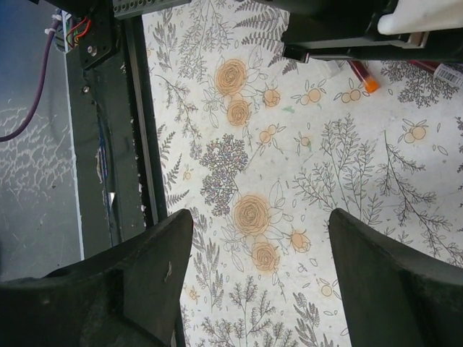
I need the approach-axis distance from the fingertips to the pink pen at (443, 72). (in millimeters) 126 millimeters
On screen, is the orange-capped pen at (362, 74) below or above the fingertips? Above
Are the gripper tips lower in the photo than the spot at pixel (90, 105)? Yes
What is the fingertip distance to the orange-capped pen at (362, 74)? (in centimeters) 17.5 centimeters
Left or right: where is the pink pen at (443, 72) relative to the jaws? Right
